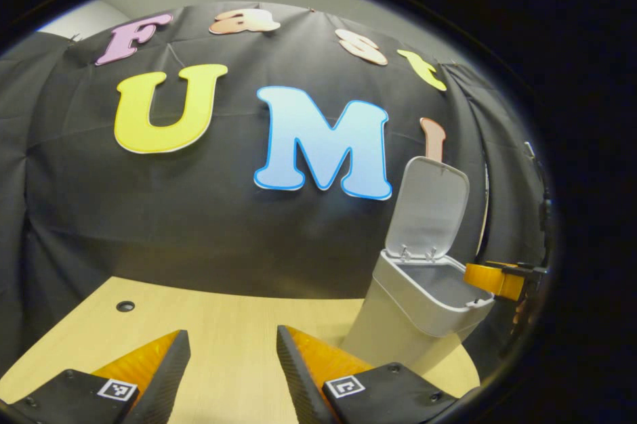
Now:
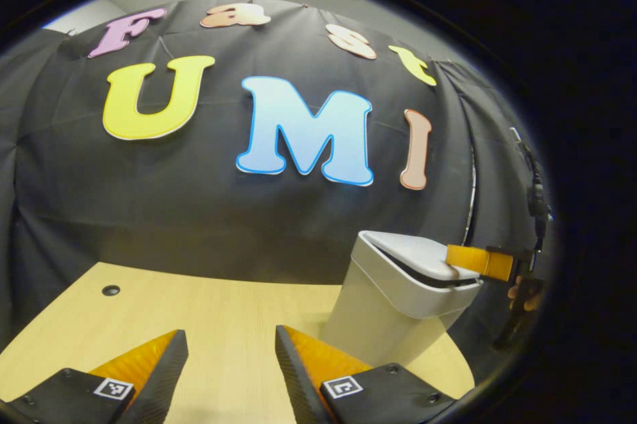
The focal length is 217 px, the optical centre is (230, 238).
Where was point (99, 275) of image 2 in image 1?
[113, 290]
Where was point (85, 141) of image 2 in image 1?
[97, 153]
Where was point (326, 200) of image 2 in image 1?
[346, 216]
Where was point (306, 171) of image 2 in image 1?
[325, 186]
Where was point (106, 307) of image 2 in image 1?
[120, 323]
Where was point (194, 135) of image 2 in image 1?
[210, 149]
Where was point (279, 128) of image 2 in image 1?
[297, 141]
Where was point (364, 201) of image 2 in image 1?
[382, 215]
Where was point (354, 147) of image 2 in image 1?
[373, 160]
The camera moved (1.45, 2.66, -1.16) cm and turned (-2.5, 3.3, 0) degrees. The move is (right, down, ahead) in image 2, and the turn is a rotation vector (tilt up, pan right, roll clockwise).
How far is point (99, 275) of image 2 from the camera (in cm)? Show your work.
Match in image 1: (113, 290)
Lens distortion: too large to triangulate
Estimated depth ≈ 62.0 cm
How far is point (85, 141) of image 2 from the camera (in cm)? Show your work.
Match in image 1: (97, 153)
Lens distortion: too large to triangulate
Estimated depth ≈ 50.0 cm
